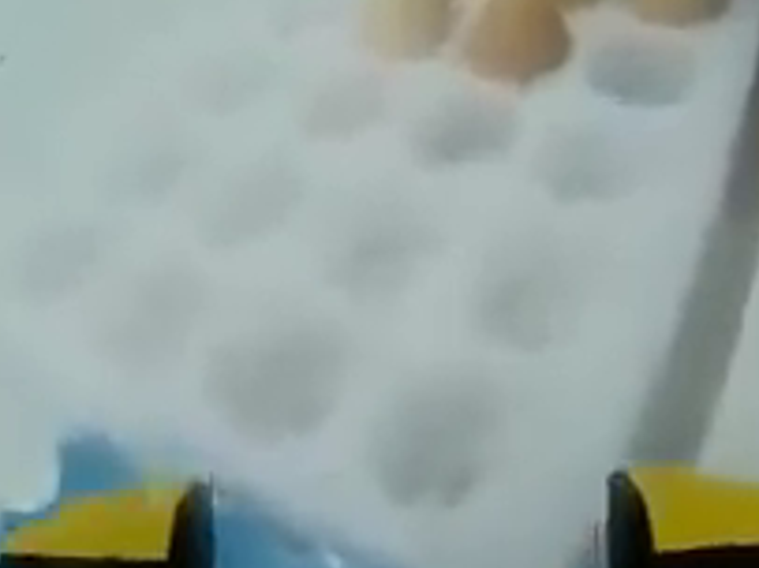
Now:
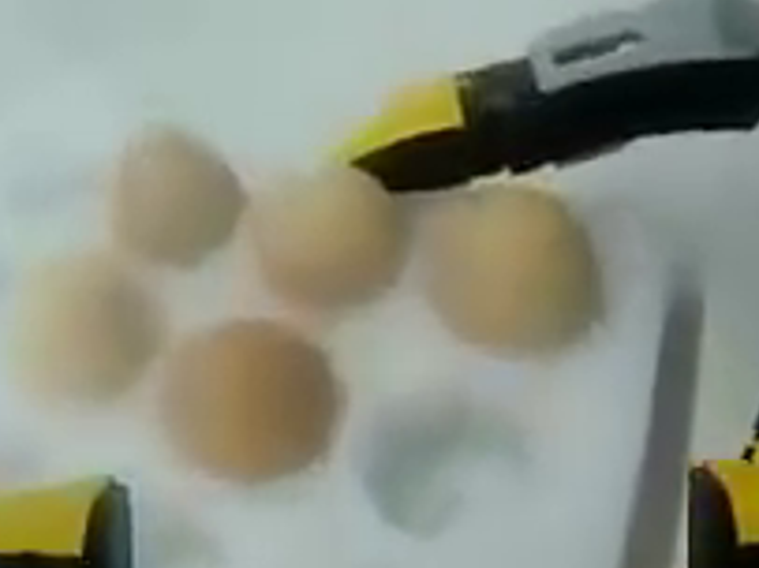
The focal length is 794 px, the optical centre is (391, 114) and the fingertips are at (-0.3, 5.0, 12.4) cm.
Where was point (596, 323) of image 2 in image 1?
[726, 16]
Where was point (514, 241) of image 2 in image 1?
out of view
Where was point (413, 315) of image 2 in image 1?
[614, 12]
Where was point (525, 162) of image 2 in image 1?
out of view
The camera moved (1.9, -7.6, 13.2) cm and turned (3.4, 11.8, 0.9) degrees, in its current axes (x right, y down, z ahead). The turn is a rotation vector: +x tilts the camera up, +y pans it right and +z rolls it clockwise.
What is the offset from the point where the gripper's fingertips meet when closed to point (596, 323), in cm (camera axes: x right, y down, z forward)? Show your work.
Same point in image 1: (726, 16)
Lens distortion: too large to triangulate
Depth ~ 19.2 cm
Right of the camera ~ 5.2 cm
Down from the camera ~ 5.3 cm
From the fingertips = (right, down, depth) - fingertips = (5.2, 5.3, 19.2) - (-0.3, 5.0, 12.4) = (5.5, 0.3, 6.8) cm
Between the fingers? no
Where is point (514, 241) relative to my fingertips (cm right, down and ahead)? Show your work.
Same point in image 1: out of view, so can't triangulate
Depth ~ 18.7 cm
Right of the camera = (x - centre x) * depth / focal length = (514 - 391) * 18.7 / 794 = 2.9 cm
Down from the camera = (y - centre y) * depth / focal length = (241 - 114) * 18.7 / 794 = 3.0 cm
From the fingertips = (right, down, depth) - fingertips = (2.9, 3.0, 18.7) - (-0.3, 5.0, 12.4) = (3.2, -2.0, 6.3) cm
Between the fingers? no
